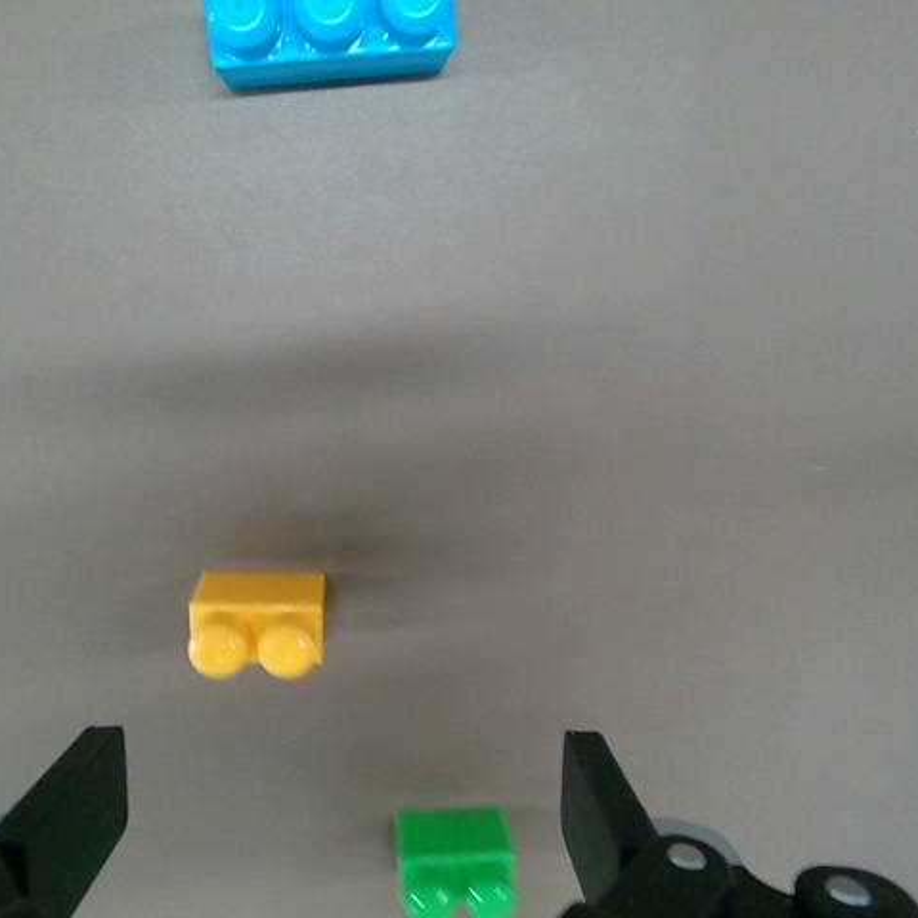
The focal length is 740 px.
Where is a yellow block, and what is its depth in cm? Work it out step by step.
Position in the image: (257, 624)
Endpoints: (188, 624), (323, 626)
Span in pixels = √((323 − 188)² + (626 − 624)²) = 135 px
True span ≈ 6.3 cm
Distance from the camera = focal length × true span / span in pixels = 740 × 6.3 / 135 = 34.5 cm
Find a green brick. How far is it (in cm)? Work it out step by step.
Position in the image: (450, 861)
Endpoints: (396, 862), (513, 862)
Span in pixels = 513 − 396 = 117 px
True span ≈ 6.4 cm
Distance from the camera = focal length × true span / span in pixels = 740 × 6.4 / 117 = 40.5 cm
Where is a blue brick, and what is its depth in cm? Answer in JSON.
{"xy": [327, 39], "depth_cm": 27.4}
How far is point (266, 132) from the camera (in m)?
0.32
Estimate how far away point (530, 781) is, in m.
0.43
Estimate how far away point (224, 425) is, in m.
0.36
